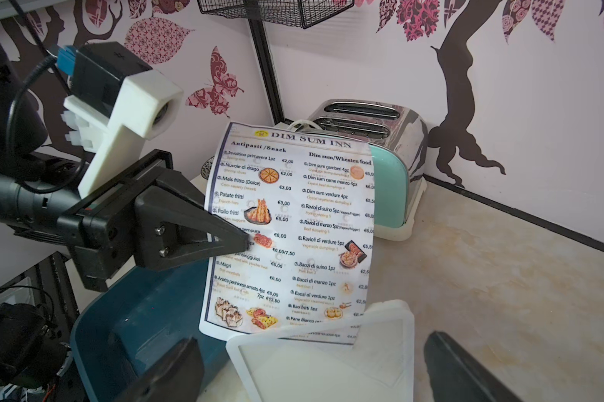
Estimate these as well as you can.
<question>Figure out the three-component gripper-frame offset to the mint toaster. (Unit: meters) Round it.</question>
<answer>0.13 m right; 0.00 m up; 0.40 m forward</answer>
